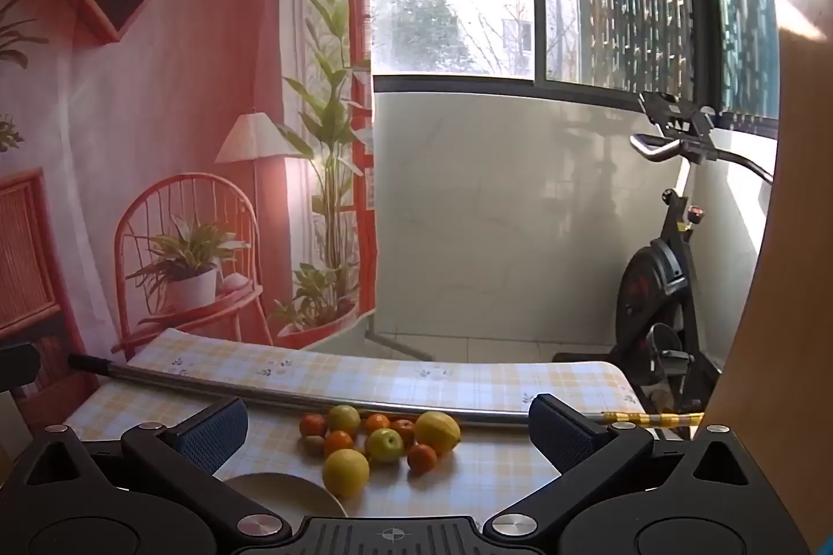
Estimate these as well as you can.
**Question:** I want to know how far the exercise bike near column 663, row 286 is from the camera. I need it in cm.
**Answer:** ~113.3 cm

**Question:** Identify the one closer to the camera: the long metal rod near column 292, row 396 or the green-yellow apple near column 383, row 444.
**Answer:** the green-yellow apple

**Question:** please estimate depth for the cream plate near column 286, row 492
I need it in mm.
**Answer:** ~476 mm

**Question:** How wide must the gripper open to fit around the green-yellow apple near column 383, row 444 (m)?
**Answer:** ~0.050 m

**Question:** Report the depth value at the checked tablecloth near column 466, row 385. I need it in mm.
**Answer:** ~708 mm

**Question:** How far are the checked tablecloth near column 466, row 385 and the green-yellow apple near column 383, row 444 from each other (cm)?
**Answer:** ~23.0 cm

